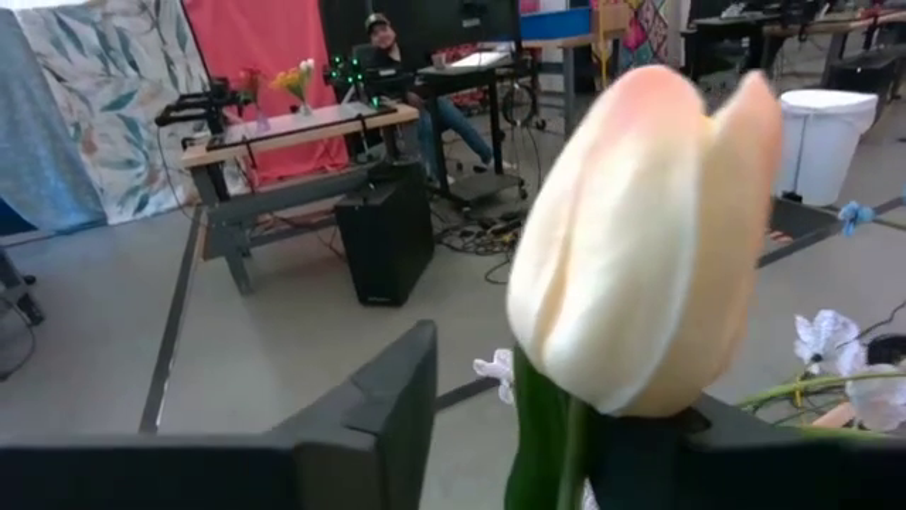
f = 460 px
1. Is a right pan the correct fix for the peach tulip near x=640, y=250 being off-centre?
yes
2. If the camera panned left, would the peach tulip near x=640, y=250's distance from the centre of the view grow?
yes
